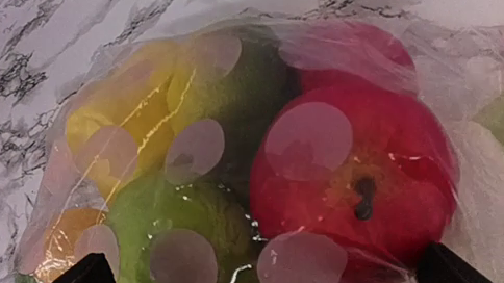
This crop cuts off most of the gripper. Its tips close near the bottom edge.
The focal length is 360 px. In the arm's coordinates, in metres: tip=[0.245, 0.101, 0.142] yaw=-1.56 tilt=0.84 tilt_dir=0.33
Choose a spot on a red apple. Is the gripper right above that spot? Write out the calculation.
Red apple: pixel (355, 169)
Where the gripper would land: (266, 273)
Error right in the picture ~ 0.026 m
Error up in the picture ~ 0.029 m
Picture right, in the arm's axes = (cos(yaw), sin(yaw)) = (cos(-1.56), sin(-1.56)) = (0.011, -1.000)
Picture up, in the arm's axes = (-sin(yaw), cos(yaw)) = (1.000, 0.011)
Move = error right * picture right + error up * picture up = 0.026 * (0.011, -1.000) + 0.029 * (1.000, 0.011) = (0.029, -0.026) m
Goal = tip + move = (0.245, 0.101) + (0.029, -0.026) = (0.274, 0.075) m
Distance to move = sqrt(0.029**2 + (-0.026)**2) = 0.039 m
Lined up (within 0.02 m)? 0.039 >= 0.02, so no
